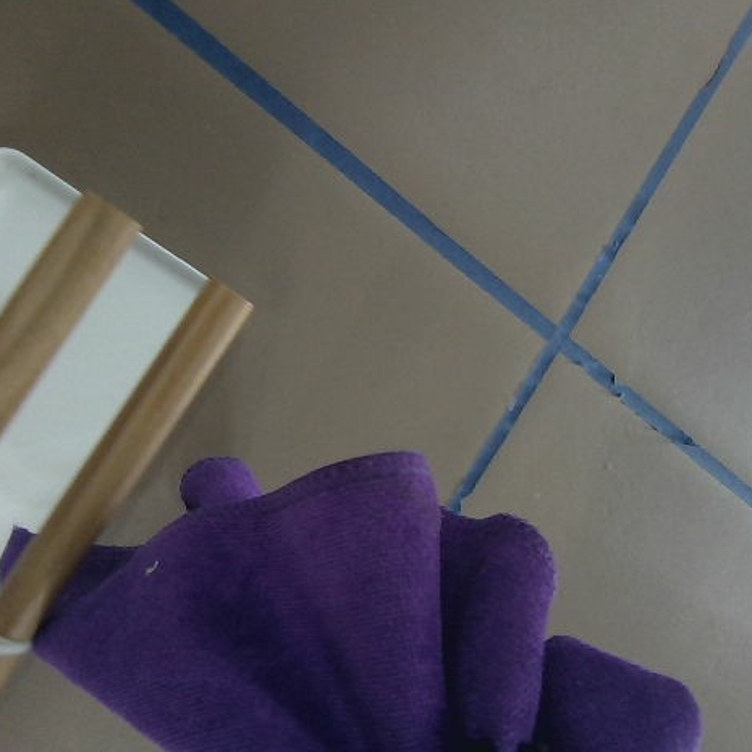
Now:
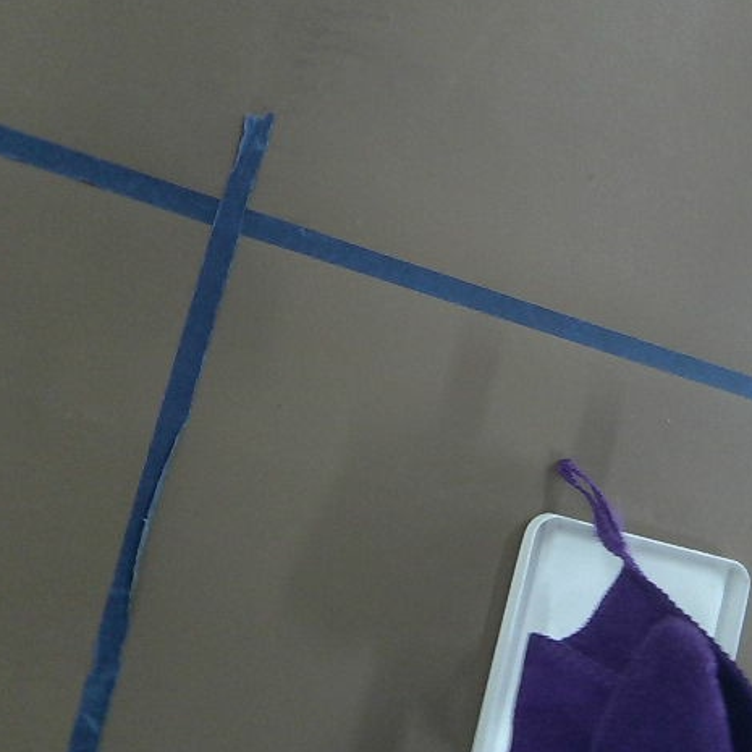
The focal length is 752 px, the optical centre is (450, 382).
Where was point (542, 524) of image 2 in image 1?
[6, 165]
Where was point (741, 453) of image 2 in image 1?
[275, 200]
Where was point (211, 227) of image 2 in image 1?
out of view
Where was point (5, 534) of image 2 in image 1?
out of view
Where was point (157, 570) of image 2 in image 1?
out of view
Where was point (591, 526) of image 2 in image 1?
[67, 192]
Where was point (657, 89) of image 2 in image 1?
out of view
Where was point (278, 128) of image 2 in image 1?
out of view
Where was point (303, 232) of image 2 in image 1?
out of view
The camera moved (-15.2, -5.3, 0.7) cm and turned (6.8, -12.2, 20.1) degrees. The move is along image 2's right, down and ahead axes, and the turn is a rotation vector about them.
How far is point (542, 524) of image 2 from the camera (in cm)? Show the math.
In image 1: (6, 165)
Lens distortion: small
With the camera's turn undone = (6, 165) rotated by (-6.8, 12.2, -20.1) degrees = (176, 394)
Disparity in x = 176 - 542 = -366 px
Pixels from centre = 176 - 450 = -274 px
Depth = (focal length × move right - pixels from centre × move ahead) / disparity = (752 × (-15.2) - (-274) × 0.7) / (-366) = (-11430.4 - (-191.8)) / (-366) = -11238.6 / (-366) = 30.7 cm
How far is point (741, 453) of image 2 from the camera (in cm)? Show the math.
In image 1: (275, 200)
Lens distortion: small
With the camera's turn undone = (275, 200) rotated by (-6.8, 12.2, -20.1) degrees = (403, 335)
Disparity in x = 403 - 741 = -338 px
Pixels from centre = 403 - 450 = -47 px
Depth = (focal length × move right - pixels from centre × move ahead) / disparity = (752 × (-15.2) - (-47) × 0.7) / (-338) = (-11430.4 - (-32.9)) / (-338) = -11397.5 / (-338) = 33.7 cm
